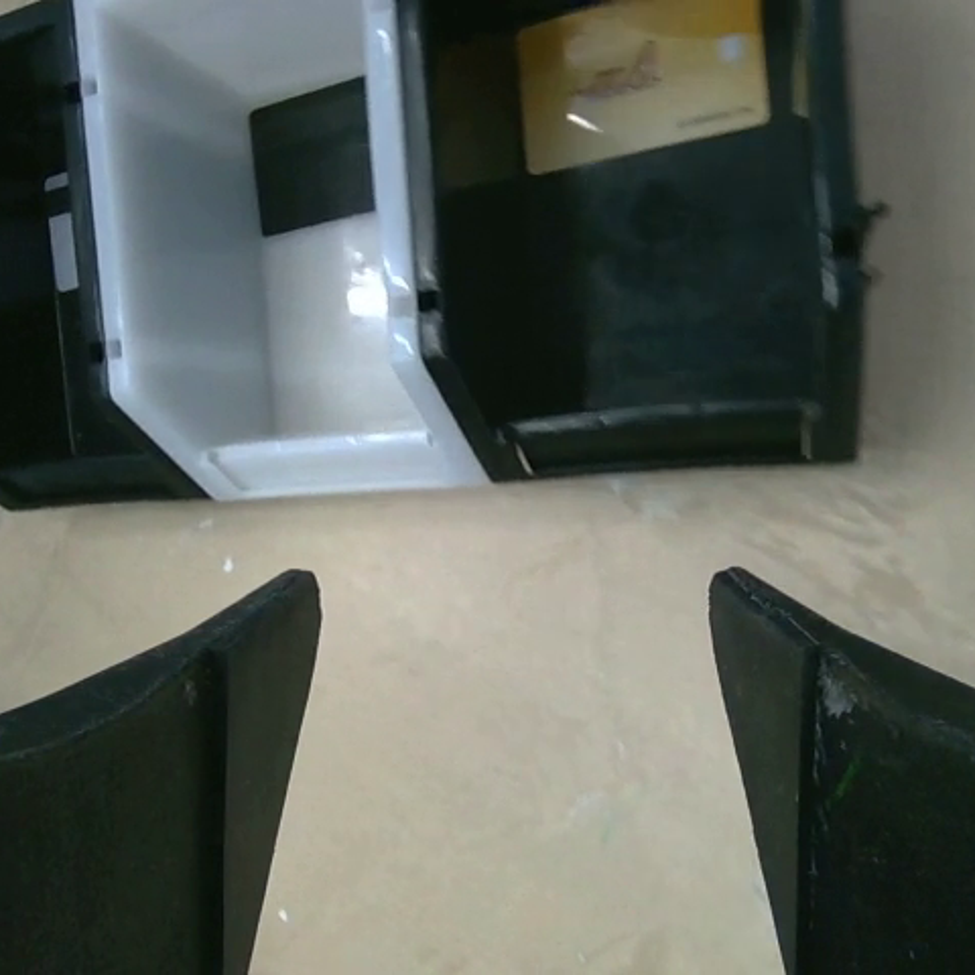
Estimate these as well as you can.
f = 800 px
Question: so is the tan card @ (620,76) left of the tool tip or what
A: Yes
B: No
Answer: B

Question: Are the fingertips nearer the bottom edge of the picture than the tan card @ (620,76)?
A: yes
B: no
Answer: A

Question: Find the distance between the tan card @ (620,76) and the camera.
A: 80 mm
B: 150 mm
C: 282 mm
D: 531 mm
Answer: C

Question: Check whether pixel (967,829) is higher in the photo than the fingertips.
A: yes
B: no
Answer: B

